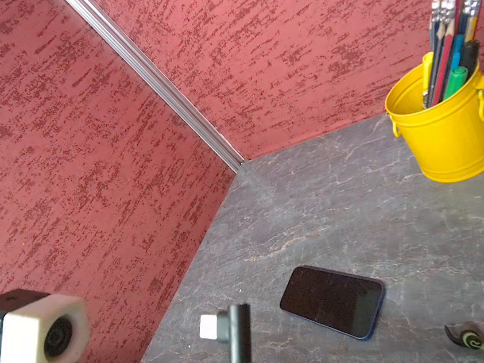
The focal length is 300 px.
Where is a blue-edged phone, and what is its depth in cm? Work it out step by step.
Pixel: (338, 299)
Endpoints: (324, 325), (341, 273)
Size in pixels = sqrt((341 - 324)^2 + (325 - 273)^2) = 55 px
Physical size: about 7.0 cm
Distance from the camera = focal length * physical size / size in pixels = 300 * 7.0 / 55 = 38.2 cm
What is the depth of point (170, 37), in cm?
67.5
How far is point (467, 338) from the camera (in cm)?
27.4
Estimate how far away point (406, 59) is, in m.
0.49
